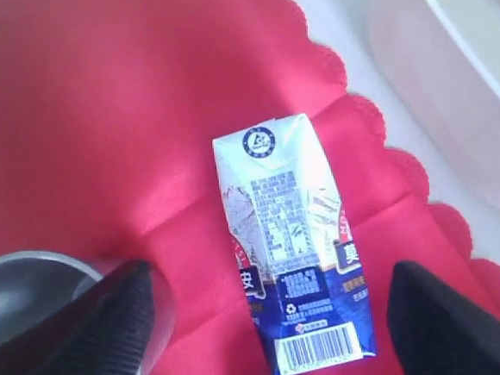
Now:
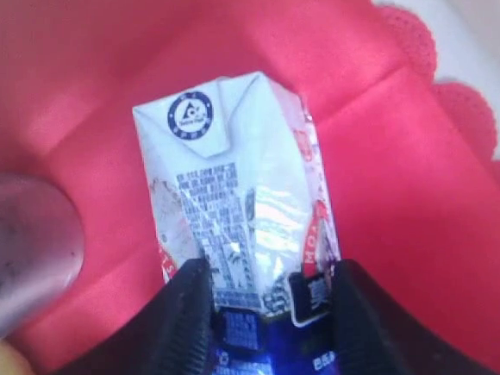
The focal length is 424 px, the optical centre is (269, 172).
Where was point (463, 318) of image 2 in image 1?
hidden
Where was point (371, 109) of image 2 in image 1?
[387, 219]
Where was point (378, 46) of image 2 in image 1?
[391, 177]
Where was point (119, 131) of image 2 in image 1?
[206, 226]
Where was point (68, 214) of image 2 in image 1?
[163, 287]
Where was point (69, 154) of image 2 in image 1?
[166, 242]
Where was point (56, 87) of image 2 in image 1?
[161, 192]
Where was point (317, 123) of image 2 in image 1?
[350, 226]
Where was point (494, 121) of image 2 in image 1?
[468, 230]
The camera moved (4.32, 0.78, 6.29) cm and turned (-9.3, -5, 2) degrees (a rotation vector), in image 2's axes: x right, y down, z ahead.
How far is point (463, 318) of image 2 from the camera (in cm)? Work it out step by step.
In image 1: hidden, so can't triangulate
Estimated depth: about 14.8 cm
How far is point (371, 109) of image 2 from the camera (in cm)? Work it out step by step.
In image 1: (387, 219)
Lens distortion: small
Corrected for the turn = (387, 219) rotated by (9.3, 5, -2) degrees = (428, 145)
Shift in x = 428 - 371 = 57 px
Pixels from centre = 428 - 269 = 159 px
Depth = (focal length * move right - pixels from centre * move ahead) / shift = (424 * 4.32 - 159 * 6.29) / 57 = (1831.68 - 1000.11) / 57 = 831.57 / 57 = 14.6 cm
